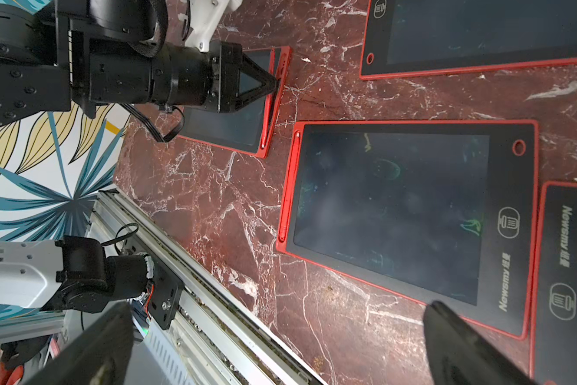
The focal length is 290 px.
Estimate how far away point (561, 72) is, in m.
0.212
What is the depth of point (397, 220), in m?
0.262
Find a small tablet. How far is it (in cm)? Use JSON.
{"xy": [409, 199], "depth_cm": 25.9}
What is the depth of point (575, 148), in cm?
20.1
